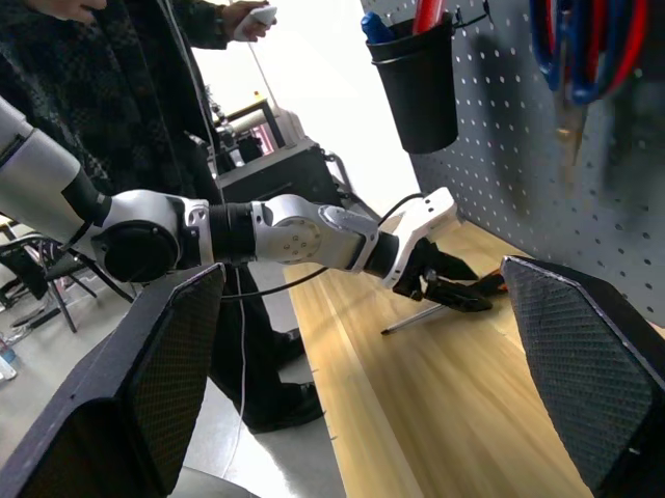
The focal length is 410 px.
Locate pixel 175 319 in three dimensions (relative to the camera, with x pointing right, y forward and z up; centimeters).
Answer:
(-2.7, 7.2, -1.2)

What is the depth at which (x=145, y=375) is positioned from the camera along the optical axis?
0.062 metres

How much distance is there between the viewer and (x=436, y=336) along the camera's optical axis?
1.410 ft

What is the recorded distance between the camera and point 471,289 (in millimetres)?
445

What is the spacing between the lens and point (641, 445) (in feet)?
0.198

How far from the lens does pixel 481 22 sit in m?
0.373

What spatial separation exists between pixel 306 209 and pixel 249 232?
0.058 meters

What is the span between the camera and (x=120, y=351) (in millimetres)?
64

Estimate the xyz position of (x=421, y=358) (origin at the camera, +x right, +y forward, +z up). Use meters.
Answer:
(0.093, 0.411, -0.109)

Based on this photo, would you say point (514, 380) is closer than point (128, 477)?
No

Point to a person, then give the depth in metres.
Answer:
(124,61), 0.681 metres

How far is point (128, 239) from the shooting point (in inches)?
12.72

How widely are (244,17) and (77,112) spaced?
1.299 ft

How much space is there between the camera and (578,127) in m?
0.303

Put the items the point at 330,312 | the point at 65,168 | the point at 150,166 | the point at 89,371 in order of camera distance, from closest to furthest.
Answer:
the point at 89,371, the point at 65,168, the point at 330,312, the point at 150,166

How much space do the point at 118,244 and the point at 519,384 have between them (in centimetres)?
34.5

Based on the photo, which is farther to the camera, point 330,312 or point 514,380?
point 330,312

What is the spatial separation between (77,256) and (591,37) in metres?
0.409
